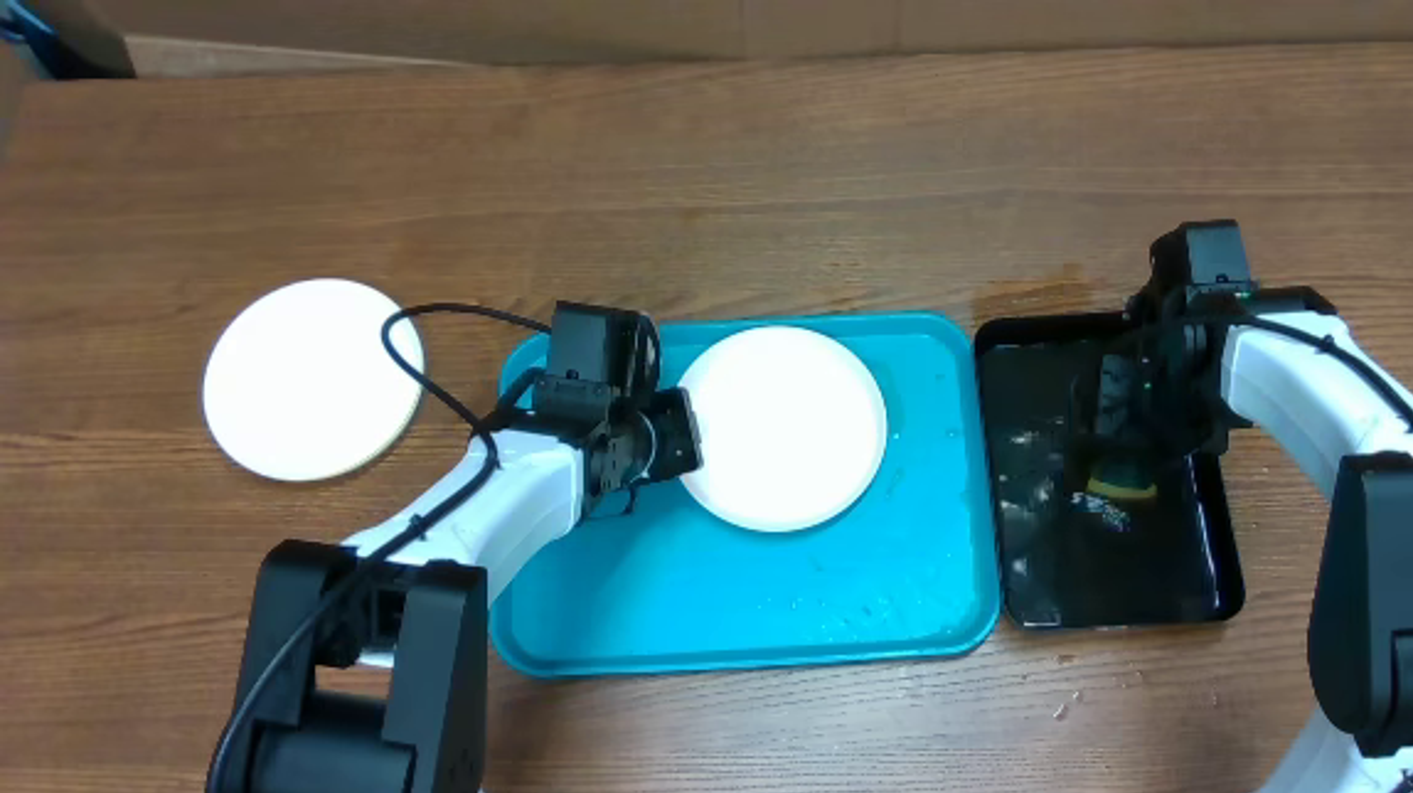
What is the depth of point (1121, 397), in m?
0.851
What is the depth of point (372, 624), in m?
0.500
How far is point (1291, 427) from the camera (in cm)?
60.0
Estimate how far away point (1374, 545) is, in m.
0.478
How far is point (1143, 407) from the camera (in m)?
0.825
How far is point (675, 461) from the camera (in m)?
0.841
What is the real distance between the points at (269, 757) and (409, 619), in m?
0.080
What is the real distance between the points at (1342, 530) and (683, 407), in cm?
47.4
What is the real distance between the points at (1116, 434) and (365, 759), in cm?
58.4
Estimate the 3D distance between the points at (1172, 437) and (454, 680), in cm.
57.1
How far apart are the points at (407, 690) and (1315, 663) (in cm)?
41.3
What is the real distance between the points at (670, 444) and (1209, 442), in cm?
40.5
